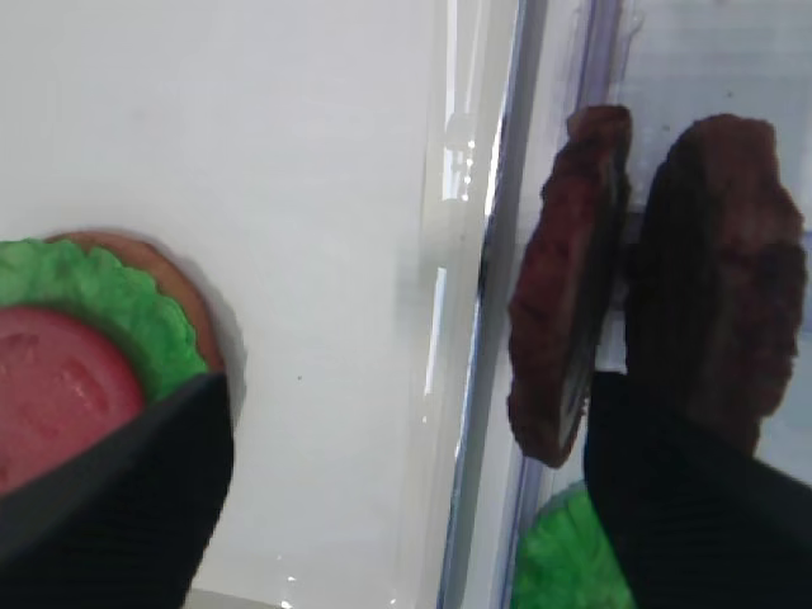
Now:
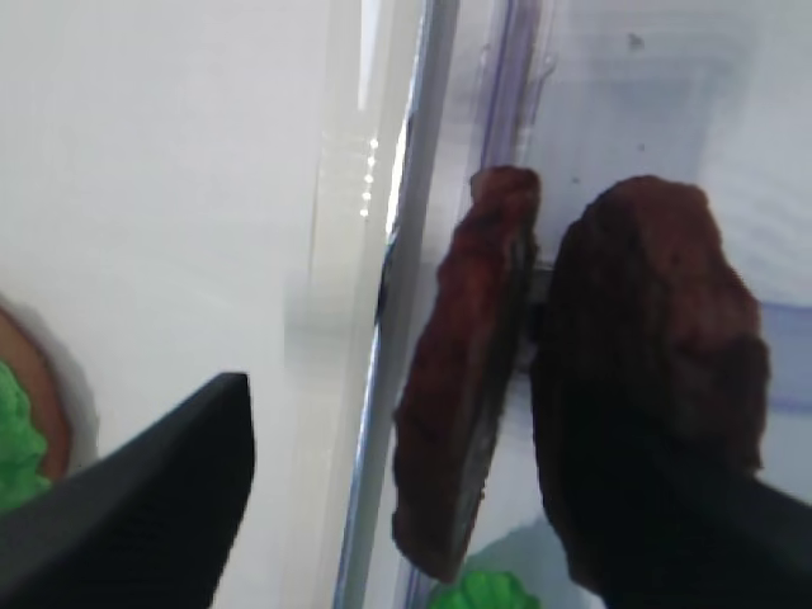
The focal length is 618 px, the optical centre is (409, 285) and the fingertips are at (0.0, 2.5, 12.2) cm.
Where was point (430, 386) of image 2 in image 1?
[538, 279]
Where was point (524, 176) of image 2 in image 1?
[617, 111]
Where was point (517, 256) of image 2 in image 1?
[611, 180]
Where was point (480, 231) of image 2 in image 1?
[577, 155]
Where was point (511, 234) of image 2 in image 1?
[606, 156]
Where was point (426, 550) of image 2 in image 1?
[539, 420]
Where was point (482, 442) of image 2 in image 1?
[584, 349]
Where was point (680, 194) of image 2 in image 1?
[748, 128]
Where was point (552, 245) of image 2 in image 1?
[644, 188]
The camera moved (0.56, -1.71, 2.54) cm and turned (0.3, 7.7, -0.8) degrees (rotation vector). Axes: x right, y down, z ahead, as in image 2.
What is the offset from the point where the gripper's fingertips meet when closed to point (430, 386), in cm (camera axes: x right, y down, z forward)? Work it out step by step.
Match in image 1: (538, 279)
Lens distortion: small
Corrected for the turn = (538, 279) rotated by (-0.3, -7.7, 0.8) degrees = (453, 284)
Parallax in y = 284 - 386 = -102 px
Pixels from centre = 284 - 285 = -1 px
Depth = (focal length * move down - pixels from centre * move ahead) / parallax = (618 * (-1.71) - (-1) * 2.54) / (-102) = (-1056.78 - (-2.54)) / (-102) = -1054.24 / (-102) = 10.3 cm
Right of the camera = (x - centre x) * depth / focal length = (430 - 409) * 10.3 / 618 = 0.4 cm
Down from the camera = (y - centre y) * depth / focal length = (386 - 285) * 10.3 / 618 = 1.7 cm
Offset = (right, down, depth) - fingertips = (0.4, 1.7, 10.3) - (0.0, 2.5, 12.2) = (0.4, -0.8, -1.9) cm
Would closing now pinch that exact spot? maybe
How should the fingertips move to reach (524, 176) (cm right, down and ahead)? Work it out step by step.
Match in image 1: (617, 111)
Lens distortion: small
Corrected for the turn = (617, 111) rotated by (-0.3, -7.7, 0.8) degrees = (530, 123)
Parallax in y = 123 - 176 = -53 px
Pixels from centre = 123 - 285 = -162 px
Depth = (focal length * move down - pixels from centre * move ahead) / parallax = (618 * (-1.71) - (-162) * 2.54) / (-53) = (-1056.78 - (-411.48)) / (-53) = -645.3 / (-53) = 12.2 cm
Right of the camera = (x - centre x) * depth / focal length = (524 - 409) * 12.2 / 618 = 2.3 cm
Down from the camera = (y - centre y) * depth / focal length = (176 - 285) * 12.2 / 618 = -2.2 cm
Offset = (right, down, depth) - fingertips = (2.3, -2.2, 12.2) - (0.0, 2.5, 12.2) = (2.3, -4.7, 0.0) cm
Would closing now pinch that exact spot? no
